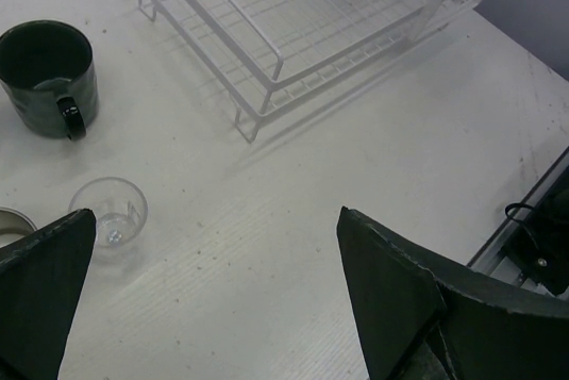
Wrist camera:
To spot the dark mug near the beginning of an edge-to-edge sweep of the photo, should the sweep begin at the right or left edge?
(A) left
(B) right
A

If the robot turned its wrist camera as little as possible so that the dark mug ended up dead centre, would it turn left or right?
(A) right
(B) left
B

